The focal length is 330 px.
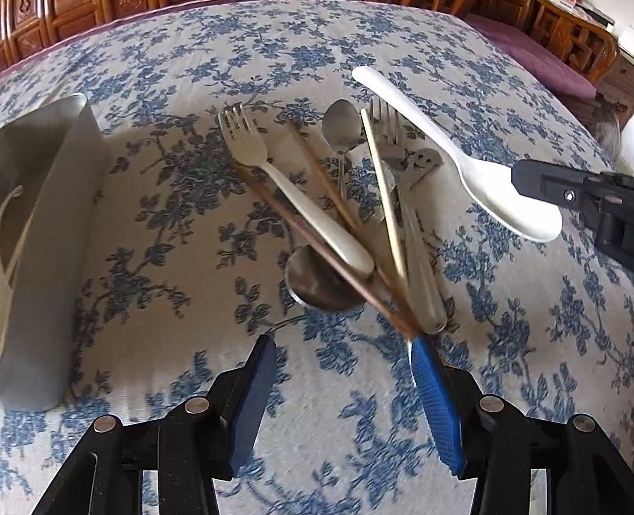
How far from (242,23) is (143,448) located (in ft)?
1.59

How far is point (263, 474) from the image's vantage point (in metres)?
0.12

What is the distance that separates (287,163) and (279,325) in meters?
0.11

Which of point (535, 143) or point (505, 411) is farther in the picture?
point (535, 143)

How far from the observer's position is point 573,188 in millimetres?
105

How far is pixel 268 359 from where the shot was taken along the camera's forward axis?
4.24 inches

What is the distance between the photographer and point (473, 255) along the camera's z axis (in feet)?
0.60

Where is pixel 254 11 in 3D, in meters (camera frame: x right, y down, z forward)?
(-0.107, -0.383, 0.400)

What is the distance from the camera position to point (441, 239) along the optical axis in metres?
0.19

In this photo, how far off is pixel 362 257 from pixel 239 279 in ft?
0.21

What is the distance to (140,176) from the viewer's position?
0.20 meters

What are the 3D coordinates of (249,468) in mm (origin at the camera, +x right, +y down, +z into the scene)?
(-31, 90, 118)

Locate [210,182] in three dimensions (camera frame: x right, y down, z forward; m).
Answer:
(-0.070, -0.048, 0.200)

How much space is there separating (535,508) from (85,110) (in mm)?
358

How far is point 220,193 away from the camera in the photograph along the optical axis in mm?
195

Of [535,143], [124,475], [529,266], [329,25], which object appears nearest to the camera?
[124,475]

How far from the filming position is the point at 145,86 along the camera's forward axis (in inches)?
10.57

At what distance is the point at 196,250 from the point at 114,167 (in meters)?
0.11

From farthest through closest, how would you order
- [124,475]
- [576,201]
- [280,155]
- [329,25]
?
1. [329,25]
2. [280,155]
3. [576,201]
4. [124,475]

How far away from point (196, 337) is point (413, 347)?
0.328 ft

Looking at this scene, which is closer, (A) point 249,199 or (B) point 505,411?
(B) point 505,411

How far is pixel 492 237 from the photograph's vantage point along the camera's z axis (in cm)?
19.1
